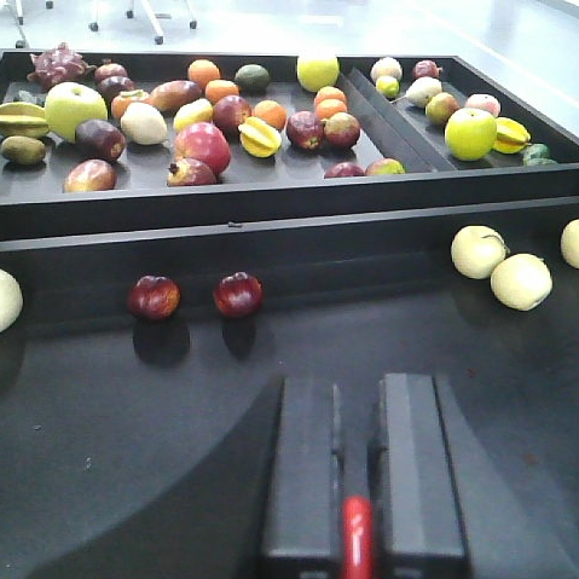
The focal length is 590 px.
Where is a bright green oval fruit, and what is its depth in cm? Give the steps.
Location: (250, 77)
Endpoints: (235, 78), (270, 78)
Size in pixels = 270 - 235 = 35 px
Physical size ≈ 8.4 cm
Distance from the camera = focal length × physical size / size in pixels = 590 × 8.4 / 35 = 141.6 cm
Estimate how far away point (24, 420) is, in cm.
62.7
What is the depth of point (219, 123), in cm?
123.4
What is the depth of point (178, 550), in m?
0.066
